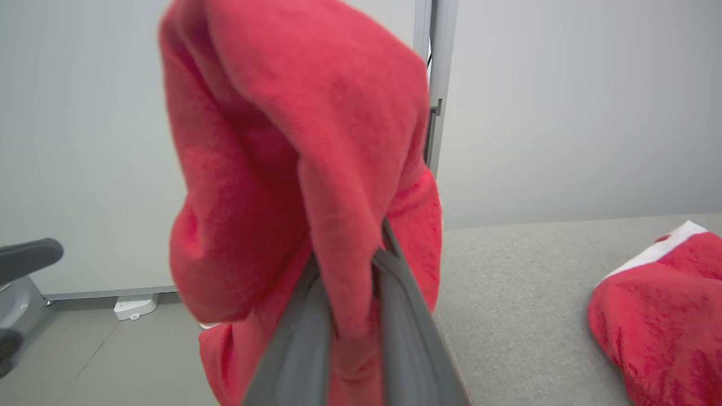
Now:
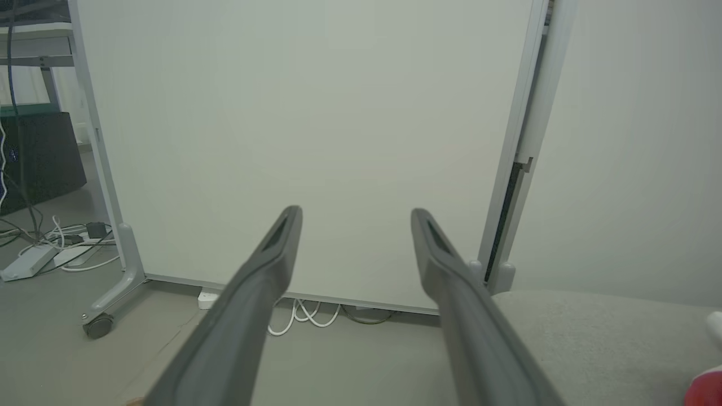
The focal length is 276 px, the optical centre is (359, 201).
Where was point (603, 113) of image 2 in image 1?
[503, 43]
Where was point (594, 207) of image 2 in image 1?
[505, 141]
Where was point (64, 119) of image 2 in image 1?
out of view
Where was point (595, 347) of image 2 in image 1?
[505, 278]
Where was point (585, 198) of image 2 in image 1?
[496, 134]
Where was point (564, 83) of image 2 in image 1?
[462, 14]
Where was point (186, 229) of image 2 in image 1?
[75, 235]
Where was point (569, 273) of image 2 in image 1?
[491, 209]
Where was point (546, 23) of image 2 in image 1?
out of view
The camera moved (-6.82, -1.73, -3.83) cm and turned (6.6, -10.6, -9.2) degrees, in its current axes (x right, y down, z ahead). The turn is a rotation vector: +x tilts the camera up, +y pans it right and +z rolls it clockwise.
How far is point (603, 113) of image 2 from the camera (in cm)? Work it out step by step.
In image 1: (503, 43)
Lens distortion: too large to triangulate
Estimated depth ≈ 51.8 cm
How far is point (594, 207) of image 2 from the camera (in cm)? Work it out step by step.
In image 1: (505, 141)
Lens distortion: too large to triangulate
Estimated depth ≈ 58.6 cm
